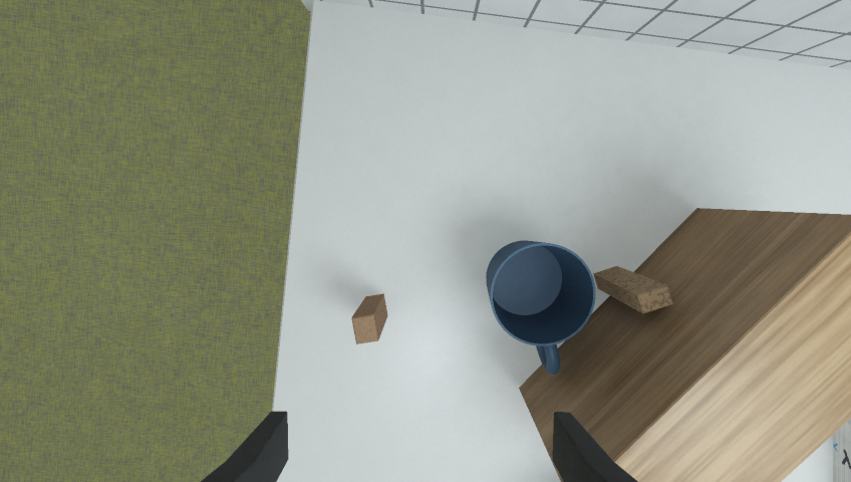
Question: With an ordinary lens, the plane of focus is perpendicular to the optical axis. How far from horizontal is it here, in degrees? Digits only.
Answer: 6

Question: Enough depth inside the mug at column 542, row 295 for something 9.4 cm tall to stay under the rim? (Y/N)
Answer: N

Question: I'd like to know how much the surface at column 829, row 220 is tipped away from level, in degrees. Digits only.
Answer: 90

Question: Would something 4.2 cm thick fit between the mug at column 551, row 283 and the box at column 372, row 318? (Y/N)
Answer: Y

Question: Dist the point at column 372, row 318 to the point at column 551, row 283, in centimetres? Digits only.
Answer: 15.9

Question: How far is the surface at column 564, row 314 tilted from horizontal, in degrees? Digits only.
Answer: 86

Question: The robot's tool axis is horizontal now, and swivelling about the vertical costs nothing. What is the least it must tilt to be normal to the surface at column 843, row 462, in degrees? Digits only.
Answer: 0

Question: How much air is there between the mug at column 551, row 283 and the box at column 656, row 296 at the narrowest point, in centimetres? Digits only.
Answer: 2.2

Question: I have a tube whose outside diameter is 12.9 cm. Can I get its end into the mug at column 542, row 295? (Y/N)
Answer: N

